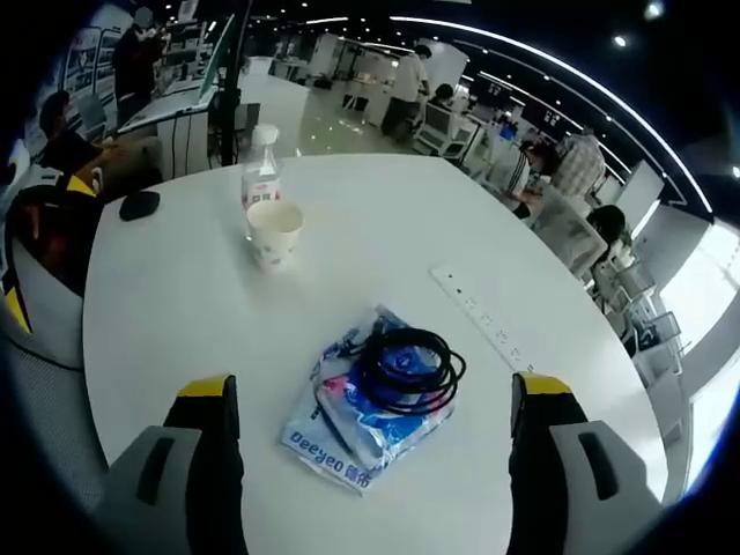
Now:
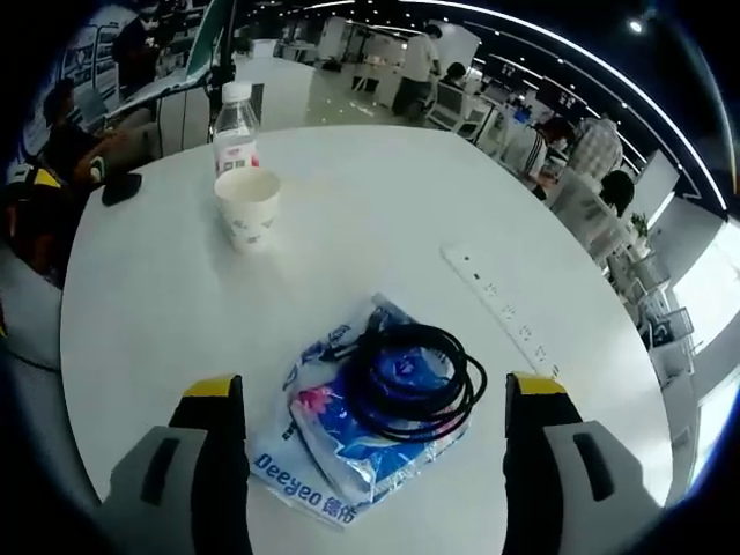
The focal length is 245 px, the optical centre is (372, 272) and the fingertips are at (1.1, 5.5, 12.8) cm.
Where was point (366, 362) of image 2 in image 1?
[373, 356]
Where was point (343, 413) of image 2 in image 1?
[359, 395]
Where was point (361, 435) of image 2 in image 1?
[373, 411]
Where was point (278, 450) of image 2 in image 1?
[307, 428]
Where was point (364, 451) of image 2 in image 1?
[377, 422]
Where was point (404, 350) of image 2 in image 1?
[401, 348]
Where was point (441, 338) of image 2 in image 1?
[430, 338]
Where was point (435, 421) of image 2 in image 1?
[429, 397]
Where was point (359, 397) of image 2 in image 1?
[369, 382]
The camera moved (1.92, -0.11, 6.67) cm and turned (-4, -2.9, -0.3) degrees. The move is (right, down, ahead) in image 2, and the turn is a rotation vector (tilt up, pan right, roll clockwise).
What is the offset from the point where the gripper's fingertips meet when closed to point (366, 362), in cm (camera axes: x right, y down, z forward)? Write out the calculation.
In image 1: (373, 356)
Lens distortion: small
Corrected for the turn = (373, 356) rotated by (4, 2.9, 0.3) degrees = (385, 337)
Shift in y = 337 - 362 = -25 px
Pixels from centre = 337 - 272 = 65 px
Depth = (focal length * move down - pixels from centre * move ahead) / shift = (245 * (-0.11) - 65 * 6.67) / (-25) = (-26.95 - 433.55) / (-25) = -460.5 / (-25) = 18.4 cm
Right of the camera ≈ -0.5 cm
Down from the camera ≈ 7.1 cm
From the fingertips = (right, down, depth) - fingertips = (-0.5, 7.1, 18.4) - (1.1, 5.5, 12.8) = (-1.6, 1.6, 5.6) cm
Between the fingers? no
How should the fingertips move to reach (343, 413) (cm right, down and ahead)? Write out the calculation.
In image 1: (359, 395)
Lens distortion: too large to triangulate
Estimated depth ≈ 15.9 cm
Right of the camera ≈ -2.1 cm
Down from the camera ≈ 10.5 cm
From the fingertips = (right, down, depth) - fingertips = (-2.1, 10.5, 15.9) - (1.1, 5.5, 12.8) = (-3.2, 5.0, 3.1) cm
Between the fingers? no
